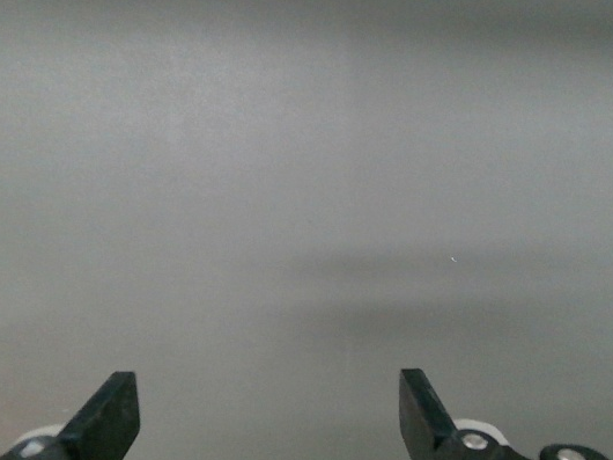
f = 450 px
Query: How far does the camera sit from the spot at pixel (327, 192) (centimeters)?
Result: 55.9
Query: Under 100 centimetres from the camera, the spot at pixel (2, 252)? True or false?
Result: true
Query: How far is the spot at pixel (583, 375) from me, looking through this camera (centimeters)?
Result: 61.8
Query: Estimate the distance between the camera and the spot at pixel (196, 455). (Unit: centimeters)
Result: 60.8
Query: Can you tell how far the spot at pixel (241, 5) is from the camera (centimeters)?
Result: 52.0
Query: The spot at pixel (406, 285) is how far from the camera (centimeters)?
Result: 58.3
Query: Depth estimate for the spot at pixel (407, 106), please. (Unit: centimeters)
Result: 54.8
